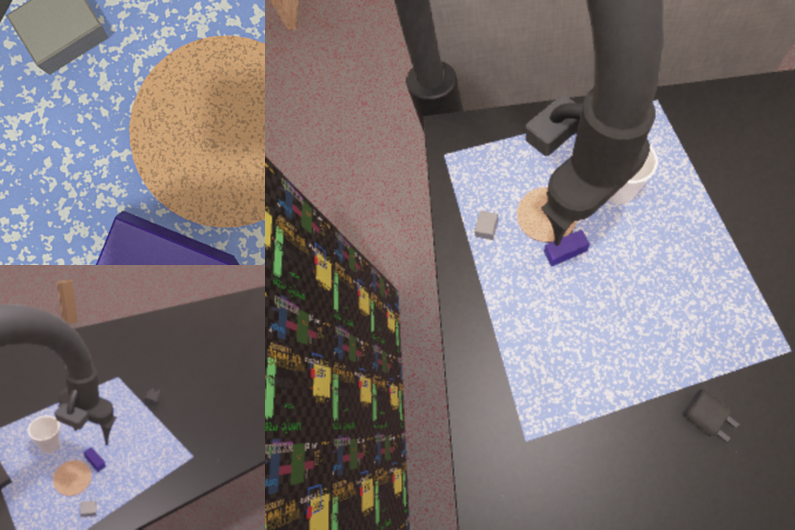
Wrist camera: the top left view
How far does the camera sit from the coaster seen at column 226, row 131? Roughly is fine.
About 23 centimeters.

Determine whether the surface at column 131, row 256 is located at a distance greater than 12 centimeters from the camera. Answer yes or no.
Yes

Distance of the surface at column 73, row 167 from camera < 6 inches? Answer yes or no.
No

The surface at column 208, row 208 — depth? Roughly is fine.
Looks like 22 centimeters.

